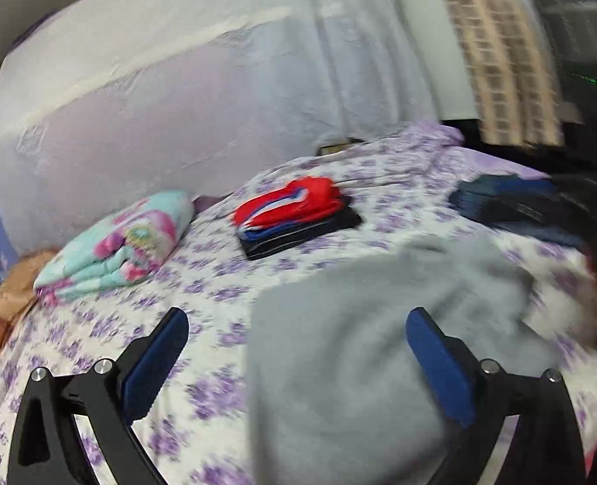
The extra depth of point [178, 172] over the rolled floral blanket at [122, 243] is 35 centimeters.
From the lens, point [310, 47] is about 74 centimeters away.
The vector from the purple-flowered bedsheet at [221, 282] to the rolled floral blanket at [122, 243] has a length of 25 centimeters.
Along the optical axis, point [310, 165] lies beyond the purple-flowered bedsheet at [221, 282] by 38 centimeters.
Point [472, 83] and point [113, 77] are 119 centimeters apart.
